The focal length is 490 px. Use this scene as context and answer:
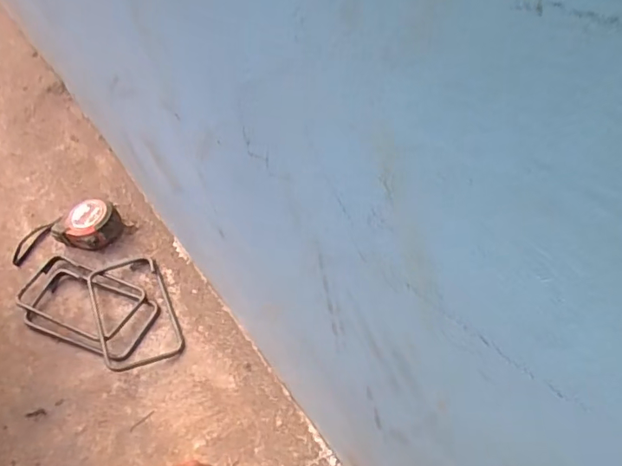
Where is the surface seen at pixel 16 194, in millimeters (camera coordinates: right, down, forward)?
(-429, -56, 708)

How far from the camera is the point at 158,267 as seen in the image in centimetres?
60.4

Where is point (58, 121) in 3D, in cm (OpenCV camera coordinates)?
(-41.6, -18.3, 80.0)

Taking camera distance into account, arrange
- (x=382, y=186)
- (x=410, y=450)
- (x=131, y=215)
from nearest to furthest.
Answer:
(x=382, y=186)
(x=410, y=450)
(x=131, y=215)

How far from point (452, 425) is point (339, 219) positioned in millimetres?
103

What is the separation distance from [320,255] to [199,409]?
0.31 meters

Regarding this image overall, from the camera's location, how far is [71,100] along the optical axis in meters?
0.82

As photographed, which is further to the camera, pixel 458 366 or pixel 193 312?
pixel 193 312

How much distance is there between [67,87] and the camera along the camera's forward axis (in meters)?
0.85

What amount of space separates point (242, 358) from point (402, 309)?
34.5 centimetres

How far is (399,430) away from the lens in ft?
0.89

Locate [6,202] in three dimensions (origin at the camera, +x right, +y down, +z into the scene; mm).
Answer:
(-440, -44, 702)

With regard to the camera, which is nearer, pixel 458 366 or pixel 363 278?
pixel 458 366

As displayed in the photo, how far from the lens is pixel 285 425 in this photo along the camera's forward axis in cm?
46.1

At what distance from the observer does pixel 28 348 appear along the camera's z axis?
54.1 cm

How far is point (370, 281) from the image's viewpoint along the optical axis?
0.21 m

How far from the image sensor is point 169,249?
24.52 inches

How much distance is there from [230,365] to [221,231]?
17.3cm

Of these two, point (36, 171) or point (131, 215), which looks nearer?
point (131, 215)

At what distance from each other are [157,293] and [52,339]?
122mm

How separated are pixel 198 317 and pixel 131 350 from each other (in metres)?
0.08

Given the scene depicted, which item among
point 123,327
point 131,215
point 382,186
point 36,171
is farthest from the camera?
point 36,171

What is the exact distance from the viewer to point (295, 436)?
45.2 centimetres
